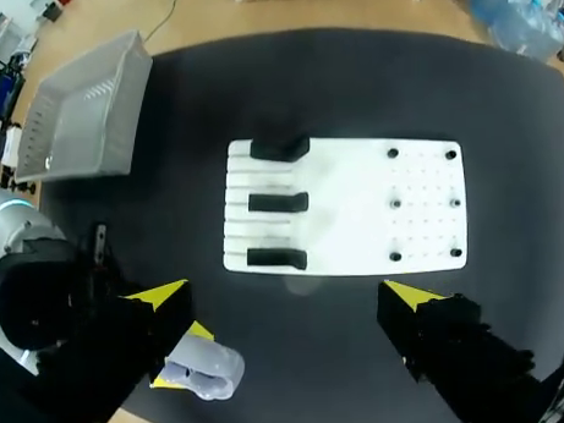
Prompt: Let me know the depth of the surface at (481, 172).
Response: About 26.2cm.

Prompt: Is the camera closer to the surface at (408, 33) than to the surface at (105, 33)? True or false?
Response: True.

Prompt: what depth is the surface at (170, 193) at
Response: About 32.9cm.

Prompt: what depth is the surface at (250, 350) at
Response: About 29.7cm.

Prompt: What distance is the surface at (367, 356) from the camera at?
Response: About 27.4cm.

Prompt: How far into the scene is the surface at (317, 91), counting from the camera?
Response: About 30.8cm.

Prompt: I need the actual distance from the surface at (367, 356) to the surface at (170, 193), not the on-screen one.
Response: About 33.2cm.

